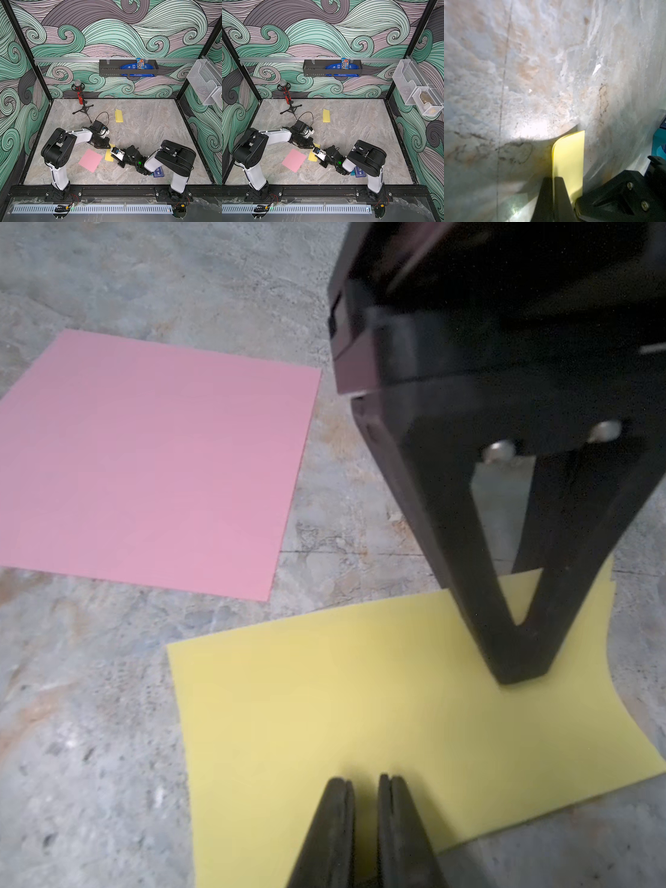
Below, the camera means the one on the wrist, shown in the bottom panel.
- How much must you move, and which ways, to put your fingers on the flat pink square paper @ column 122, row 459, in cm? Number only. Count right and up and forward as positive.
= -9.0, 5.7, 9.1
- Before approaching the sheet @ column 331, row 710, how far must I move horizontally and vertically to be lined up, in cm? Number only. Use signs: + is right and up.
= -0.8, 1.1
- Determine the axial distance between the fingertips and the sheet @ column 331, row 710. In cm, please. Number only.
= 1.9
